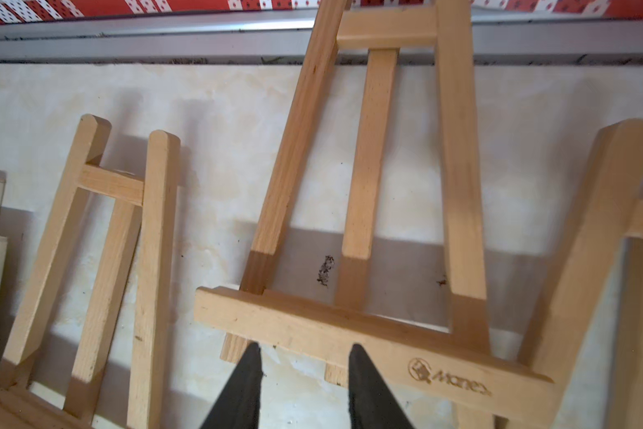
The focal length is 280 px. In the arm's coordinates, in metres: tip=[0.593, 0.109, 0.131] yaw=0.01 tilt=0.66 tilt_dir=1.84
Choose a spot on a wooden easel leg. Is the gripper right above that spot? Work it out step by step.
Wooden easel leg: at (622, 152)
Where the gripper would land: (321, 321)
Offset right in the picture ≈ 0.158 m
Offset up in the picture ≈ 0.085 m
Picture right, in the arm's axes = (cos(yaw), sin(yaw)) = (cos(0.01), sin(0.01)) = (1.000, 0.010)
Picture up, in the arm's axes = (-sin(yaw), cos(yaw)) = (-0.010, 1.000)
Move = offset right × picture right + offset up × picture up = 0.158 × (1.000, 0.010) + 0.085 × (-0.010, 1.000) = (0.157, 0.087) m
Target = tip + move = (0.593, 0.109) + (0.157, 0.087) = (0.750, 0.196) m
Length of the move = √(0.157² + 0.087²) = 0.179 m
Lined up (within 0.02 m)? 0.179 ≥ 0.02, so no
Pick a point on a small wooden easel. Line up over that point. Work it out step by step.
Small wooden easel: at (3, 419)
Where the gripper would land: (321, 321)
Offset right in the picture ≈ -0.238 m
Offset up in the picture ≈ -0.080 m
Picture right, in the arm's axes = (cos(yaw), sin(yaw)) = (cos(0.01), sin(0.01)) = (1.000, 0.010)
Picture up, in the arm's axes = (-sin(yaw), cos(yaw)) = (-0.010, 1.000)
Move = offset right × picture right + offset up × picture up = -0.238 × (1.000, 0.010) + (-0.080) × (-0.010, 1.000) = (-0.237, -0.082) m
Target = tip + move = (0.593, 0.109) + (-0.237, -0.082) = (0.356, 0.027) m
Length of the move = √((-0.237)² + (-0.082)²) = 0.251 m
Lined up already (within 0.02 m)? 0.251 ≥ 0.02, so no
